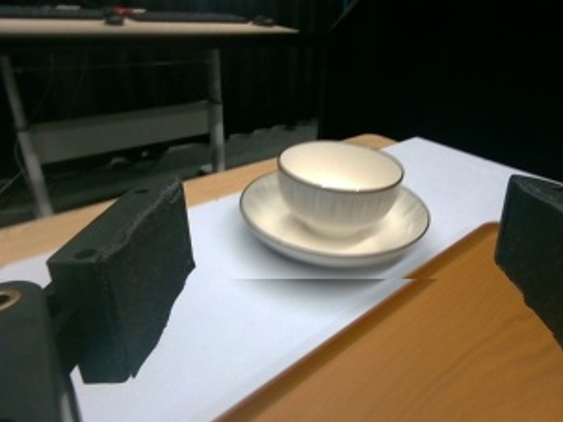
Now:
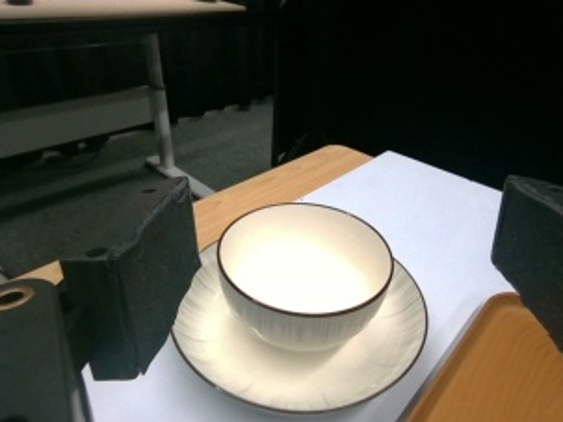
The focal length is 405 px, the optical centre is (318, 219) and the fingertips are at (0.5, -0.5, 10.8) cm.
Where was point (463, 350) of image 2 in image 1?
[457, 249]
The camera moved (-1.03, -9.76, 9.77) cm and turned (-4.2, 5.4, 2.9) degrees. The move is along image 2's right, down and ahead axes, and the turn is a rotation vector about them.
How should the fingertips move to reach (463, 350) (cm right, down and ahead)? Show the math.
Same point in image 1: (457, 249)
Lens distortion: small
Without the rotation = (457, 249) rotated by (4.2, -5.4, -2.9) degrees = (416, 213)
Parallax in y = 213 - 350 = -137 px
Pixels from centre = 213 - 219 = -6 px
Depth = (focal length × move down - pixels from centre × move ahead) / parallax = (405 × (-9.76) - (-6) × 9.77) / (-137) = (-3952.8 - (-58.62)) / (-137) = -3894.18 / (-137) = 28.4 cm
Right of the camera = (x - centre x) × depth / focal length = (463 - 318) × 28.4 / 405 = 10.2 cm
Down from the camera = (y - centre y) × depth / focal length = (350 - 219) × 28.4 / 405 = 9.2 cm
Offset = (right, down, depth) - fingertips = (10.2, 9.2, 28.4) - (0.5, -0.5, 10.8) = (9.7, 9.7, 17.6) cm
Between the fingers? no
